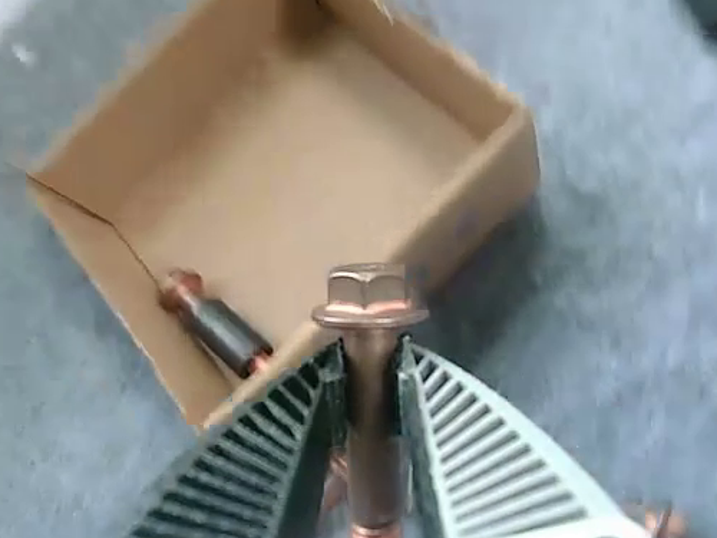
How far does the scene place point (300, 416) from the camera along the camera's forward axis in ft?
0.36

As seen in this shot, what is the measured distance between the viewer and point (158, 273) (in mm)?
308

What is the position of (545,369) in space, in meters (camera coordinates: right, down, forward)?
(0.070, 0.037, 0.238)

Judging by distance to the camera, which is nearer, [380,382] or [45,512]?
[380,382]

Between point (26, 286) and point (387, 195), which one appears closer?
point (387, 195)

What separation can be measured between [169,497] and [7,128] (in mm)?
357

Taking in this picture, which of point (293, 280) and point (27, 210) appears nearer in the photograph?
point (293, 280)

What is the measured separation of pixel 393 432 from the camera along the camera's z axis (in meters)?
0.12

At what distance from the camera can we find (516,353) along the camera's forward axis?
9.57 inches

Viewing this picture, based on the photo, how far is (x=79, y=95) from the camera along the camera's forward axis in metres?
0.37

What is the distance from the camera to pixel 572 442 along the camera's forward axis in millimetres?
226

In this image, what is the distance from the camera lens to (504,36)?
288mm

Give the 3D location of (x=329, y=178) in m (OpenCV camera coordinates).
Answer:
(-0.013, -0.041, 0.295)

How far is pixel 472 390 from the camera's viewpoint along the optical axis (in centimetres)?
10.7

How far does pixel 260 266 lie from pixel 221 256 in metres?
0.02

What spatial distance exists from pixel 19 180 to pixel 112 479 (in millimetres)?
180

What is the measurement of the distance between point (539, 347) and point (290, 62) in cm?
18.6

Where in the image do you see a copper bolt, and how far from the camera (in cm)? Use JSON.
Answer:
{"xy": [367, 422], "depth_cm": 12.2}
